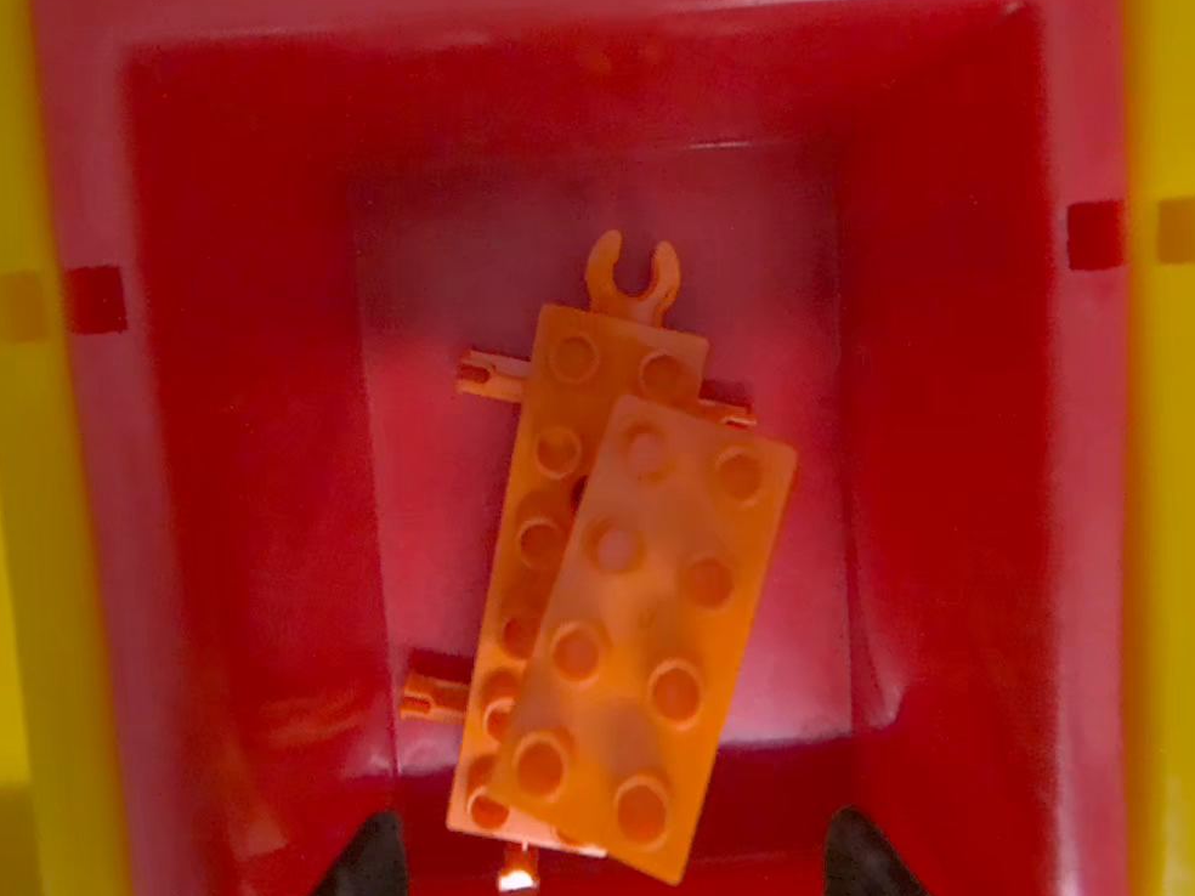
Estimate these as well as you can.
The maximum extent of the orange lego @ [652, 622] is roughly seven centimetres.
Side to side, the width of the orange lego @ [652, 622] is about three centimetres.
